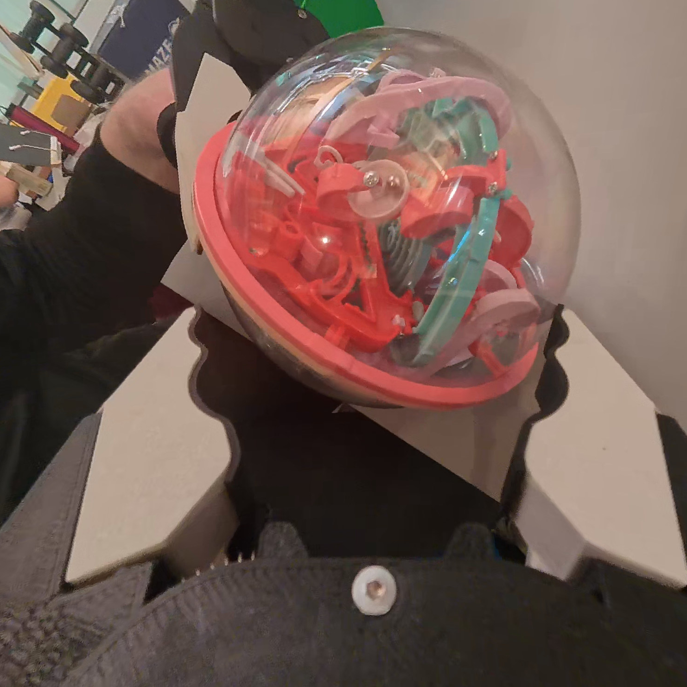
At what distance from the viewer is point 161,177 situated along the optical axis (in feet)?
0.991

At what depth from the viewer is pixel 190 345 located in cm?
10.7

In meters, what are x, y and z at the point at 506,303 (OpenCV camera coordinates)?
(0.052, -0.013, 0.112)

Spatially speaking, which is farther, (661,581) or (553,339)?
(553,339)

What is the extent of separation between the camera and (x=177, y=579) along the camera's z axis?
6.5 centimetres

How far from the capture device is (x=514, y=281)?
116 millimetres

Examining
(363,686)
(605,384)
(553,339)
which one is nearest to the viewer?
(363,686)

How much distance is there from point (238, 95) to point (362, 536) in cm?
26.0

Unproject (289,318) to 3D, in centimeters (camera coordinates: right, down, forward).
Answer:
(-1.5, -0.8, 11.0)

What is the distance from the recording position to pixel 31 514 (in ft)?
0.224

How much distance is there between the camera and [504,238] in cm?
11.8

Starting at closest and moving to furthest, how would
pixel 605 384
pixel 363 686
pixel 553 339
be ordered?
pixel 363 686, pixel 605 384, pixel 553 339

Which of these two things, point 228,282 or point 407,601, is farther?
point 228,282

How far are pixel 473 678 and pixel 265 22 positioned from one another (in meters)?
0.274

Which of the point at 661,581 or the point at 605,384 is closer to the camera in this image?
the point at 661,581

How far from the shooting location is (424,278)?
0.114 meters

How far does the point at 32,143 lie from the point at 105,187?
1240 mm

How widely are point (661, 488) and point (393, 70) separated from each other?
0.139 metres

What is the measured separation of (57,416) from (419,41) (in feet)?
1.218

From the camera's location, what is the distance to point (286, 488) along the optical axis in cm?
29.4

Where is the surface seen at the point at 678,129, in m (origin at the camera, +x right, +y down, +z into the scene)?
(0.198, -0.127, 0.197)

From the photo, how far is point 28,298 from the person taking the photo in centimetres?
38.0

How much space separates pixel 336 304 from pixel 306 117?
0.215ft
